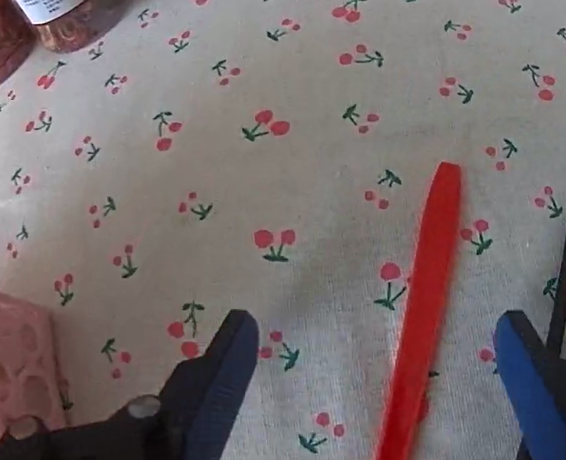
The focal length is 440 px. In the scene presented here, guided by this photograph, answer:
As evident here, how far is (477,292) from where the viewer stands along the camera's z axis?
0.410 feet

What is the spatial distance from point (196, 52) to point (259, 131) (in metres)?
0.053

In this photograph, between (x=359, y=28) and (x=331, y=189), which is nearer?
(x=331, y=189)

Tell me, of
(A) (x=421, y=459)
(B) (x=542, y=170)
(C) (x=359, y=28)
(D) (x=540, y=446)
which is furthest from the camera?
(C) (x=359, y=28)

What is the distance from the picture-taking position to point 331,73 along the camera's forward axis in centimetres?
16.0

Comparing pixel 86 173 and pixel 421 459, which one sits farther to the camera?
pixel 86 173

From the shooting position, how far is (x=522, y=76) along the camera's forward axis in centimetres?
14.6

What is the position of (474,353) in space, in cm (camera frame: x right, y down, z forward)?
(5.6, 3.8, 11.9)

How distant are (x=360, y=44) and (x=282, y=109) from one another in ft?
0.139

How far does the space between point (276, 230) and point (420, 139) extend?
2.31 inches

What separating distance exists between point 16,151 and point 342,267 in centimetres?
16.1

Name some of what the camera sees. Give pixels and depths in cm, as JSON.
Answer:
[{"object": "black chopstick", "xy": [562, 280], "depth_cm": 11.8}, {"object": "red spoon", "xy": [394, 402], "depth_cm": 11.9}]

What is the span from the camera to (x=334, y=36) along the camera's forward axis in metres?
0.166

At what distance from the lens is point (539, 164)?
0.439 ft

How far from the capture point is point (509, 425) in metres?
0.109

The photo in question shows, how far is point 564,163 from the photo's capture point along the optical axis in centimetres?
13.2

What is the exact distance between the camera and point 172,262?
0.148m

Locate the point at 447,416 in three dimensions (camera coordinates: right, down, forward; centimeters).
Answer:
(4.6, 5.6, 11.5)
